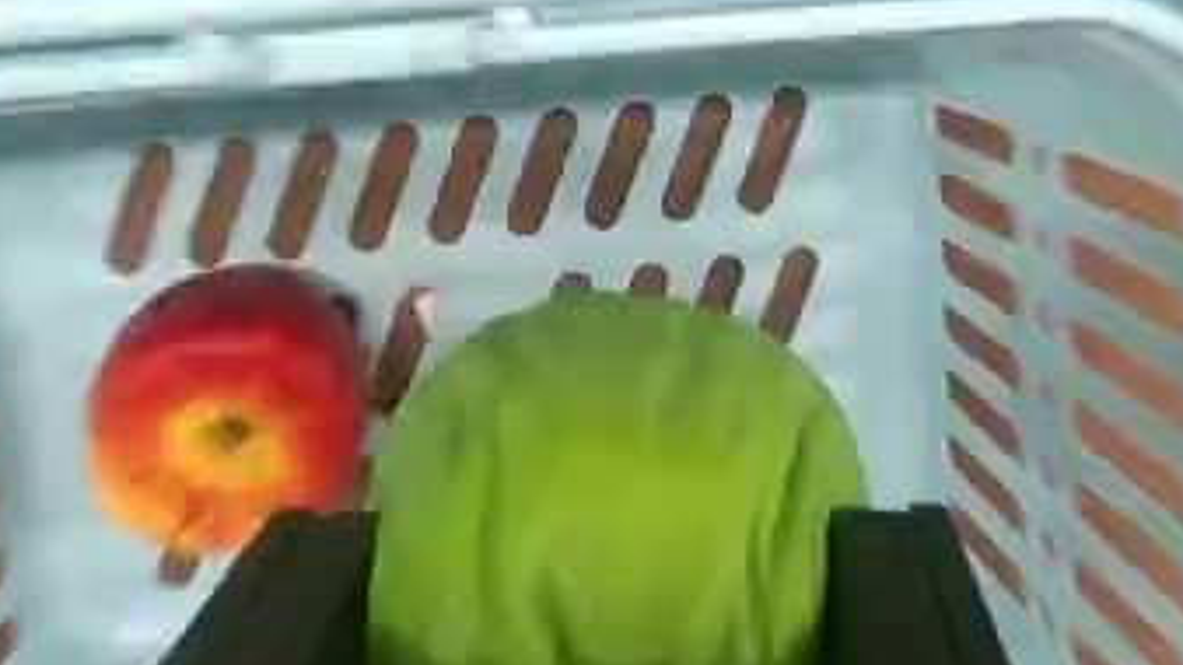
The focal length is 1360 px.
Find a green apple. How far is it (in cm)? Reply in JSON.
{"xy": [607, 575], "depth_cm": 12.2}
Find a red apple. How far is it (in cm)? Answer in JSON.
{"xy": [218, 407], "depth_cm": 31.8}
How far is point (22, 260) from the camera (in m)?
0.363
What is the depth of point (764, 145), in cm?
38.4
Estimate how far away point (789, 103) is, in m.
0.383
